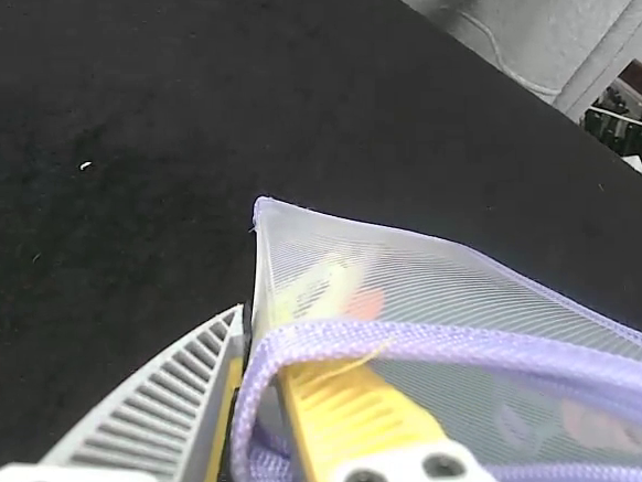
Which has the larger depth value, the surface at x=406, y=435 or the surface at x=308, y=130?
the surface at x=308, y=130
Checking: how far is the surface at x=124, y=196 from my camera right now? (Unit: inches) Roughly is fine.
11 inches
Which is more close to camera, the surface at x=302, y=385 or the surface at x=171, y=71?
the surface at x=302, y=385
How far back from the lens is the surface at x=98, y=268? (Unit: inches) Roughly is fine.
10 inches
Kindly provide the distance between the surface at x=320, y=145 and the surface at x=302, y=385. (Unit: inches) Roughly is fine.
9 inches
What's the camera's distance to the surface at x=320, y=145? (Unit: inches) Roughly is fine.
13 inches
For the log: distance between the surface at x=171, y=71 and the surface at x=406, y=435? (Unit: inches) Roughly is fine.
11 inches
